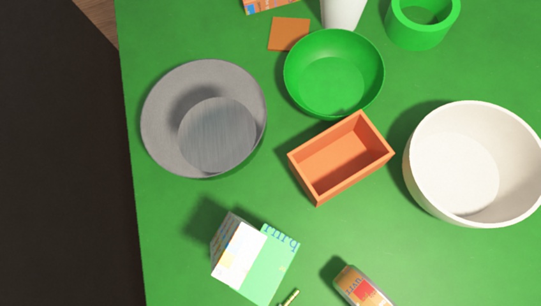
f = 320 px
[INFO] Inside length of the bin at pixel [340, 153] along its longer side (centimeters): 11
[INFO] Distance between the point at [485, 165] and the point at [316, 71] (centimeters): 28
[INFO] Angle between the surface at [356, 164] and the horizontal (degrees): 0
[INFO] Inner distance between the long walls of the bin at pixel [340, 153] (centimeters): 6
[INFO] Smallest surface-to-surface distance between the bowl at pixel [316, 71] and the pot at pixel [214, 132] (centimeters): 4
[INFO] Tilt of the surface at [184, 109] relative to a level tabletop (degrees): 54
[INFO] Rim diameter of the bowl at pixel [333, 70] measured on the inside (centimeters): 14
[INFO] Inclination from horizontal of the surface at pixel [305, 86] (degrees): 0
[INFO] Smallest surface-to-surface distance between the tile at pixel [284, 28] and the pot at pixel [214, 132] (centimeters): 9
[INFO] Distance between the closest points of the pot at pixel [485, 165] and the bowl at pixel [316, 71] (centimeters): 7
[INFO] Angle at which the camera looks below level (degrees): 73
